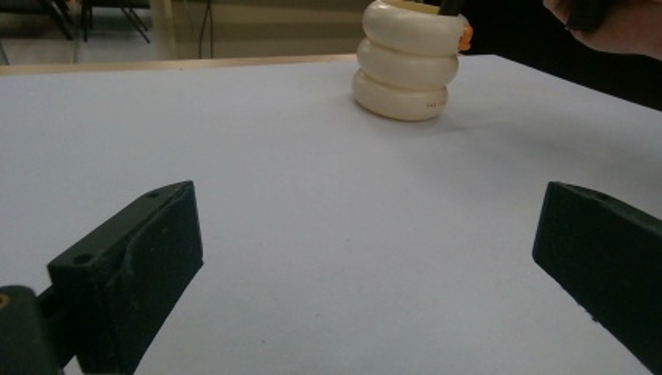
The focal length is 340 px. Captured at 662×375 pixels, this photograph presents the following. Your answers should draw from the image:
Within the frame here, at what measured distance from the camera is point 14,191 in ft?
0.62

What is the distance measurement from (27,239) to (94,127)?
0.403 feet

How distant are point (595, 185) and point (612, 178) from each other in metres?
0.03

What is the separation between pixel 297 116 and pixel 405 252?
18.1cm

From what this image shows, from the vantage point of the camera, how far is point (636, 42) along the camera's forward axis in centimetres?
27.3

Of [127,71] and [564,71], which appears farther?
[564,71]

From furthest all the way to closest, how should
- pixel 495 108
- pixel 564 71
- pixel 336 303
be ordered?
pixel 564 71 > pixel 495 108 > pixel 336 303

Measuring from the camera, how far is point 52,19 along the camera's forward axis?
2.70 meters

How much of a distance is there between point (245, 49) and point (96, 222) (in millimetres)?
1523

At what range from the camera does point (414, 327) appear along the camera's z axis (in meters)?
0.15

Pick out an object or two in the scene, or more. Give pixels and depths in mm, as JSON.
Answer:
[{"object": "cup", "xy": [405, 66], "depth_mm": 311}]

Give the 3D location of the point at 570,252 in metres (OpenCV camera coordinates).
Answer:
(0.061, 0.017, 0.086)

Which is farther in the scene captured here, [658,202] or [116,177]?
[658,202]

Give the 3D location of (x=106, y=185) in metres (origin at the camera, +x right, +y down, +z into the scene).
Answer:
(-0.137, -0.002, 0.205)

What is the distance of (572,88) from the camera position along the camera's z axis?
0.54 meters

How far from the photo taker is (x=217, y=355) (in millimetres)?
134

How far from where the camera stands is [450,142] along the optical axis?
1.043ft

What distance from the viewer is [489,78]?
20.47 inches
